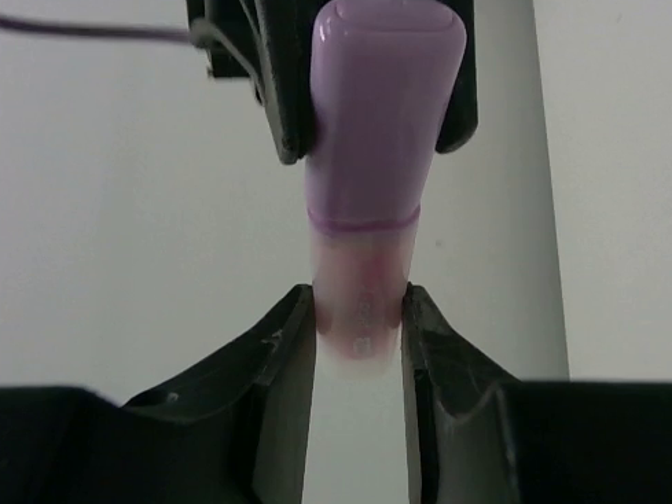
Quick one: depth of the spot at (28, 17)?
74.2 cm
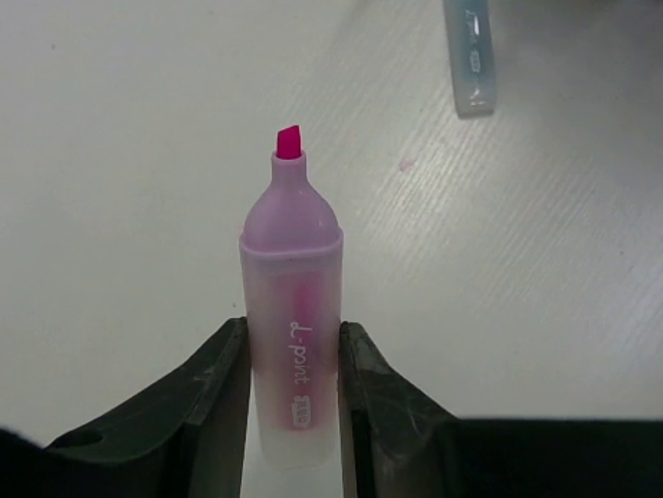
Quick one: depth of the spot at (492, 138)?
34.5 cm
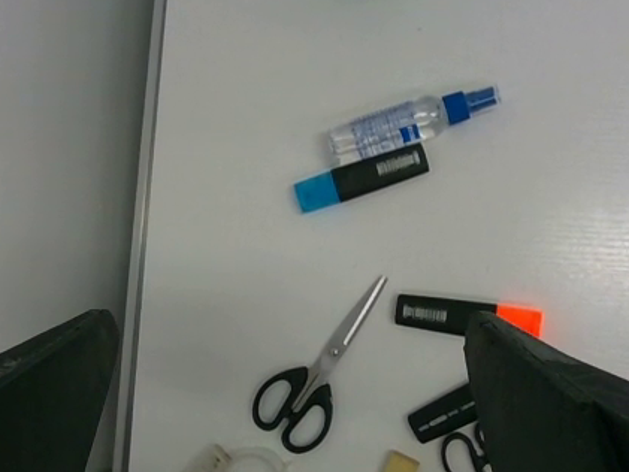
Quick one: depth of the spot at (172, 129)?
51.4 cm
